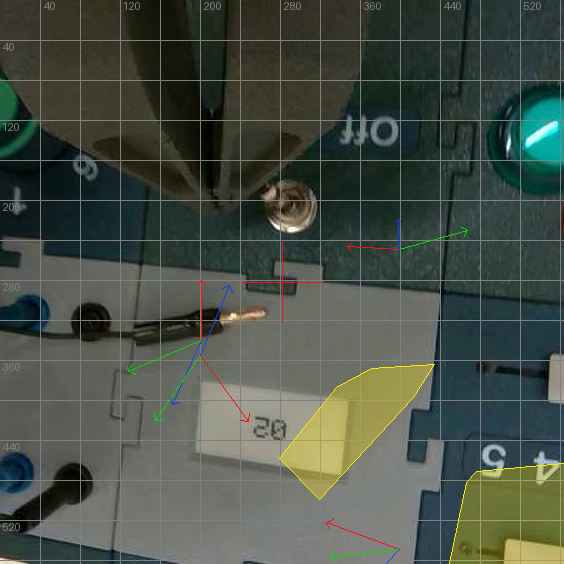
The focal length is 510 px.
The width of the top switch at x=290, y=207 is 18 millimetres.
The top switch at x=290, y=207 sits 174 millimetres from the camera.
